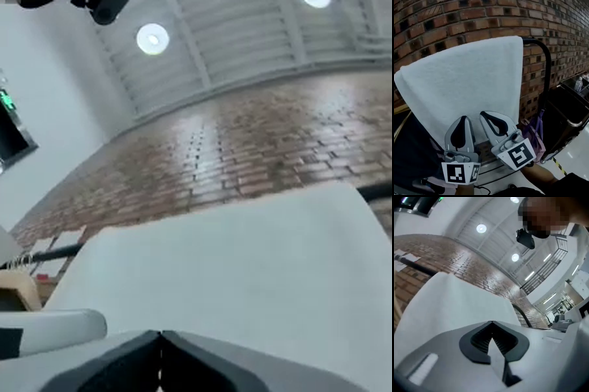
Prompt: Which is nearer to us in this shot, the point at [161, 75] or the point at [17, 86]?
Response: In this photo, of the point at [161, 75] and the point at [17, 86], the one closer to the camera is the point at [17, 86].

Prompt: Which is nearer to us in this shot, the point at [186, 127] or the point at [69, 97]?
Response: In this photo, of the point at [186, 127] and the point at [69, 97], the one closer to the camera is the point at [186, 127].

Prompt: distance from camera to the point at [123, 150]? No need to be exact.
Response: From the lens, the point at [123, 150] is about 2.0 metres away.

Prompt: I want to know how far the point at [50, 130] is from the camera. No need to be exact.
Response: The estimated depth of the point at [50, 130] from the camera is 2.3 metres.

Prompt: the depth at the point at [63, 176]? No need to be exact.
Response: Looking through the camera, the point at [63, 176] is about 2.3 metres away.

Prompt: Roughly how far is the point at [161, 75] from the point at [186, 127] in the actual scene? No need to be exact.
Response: The straight-line distance between the point at [161, 75] and the point at [186, 127] is 2.7 metres.

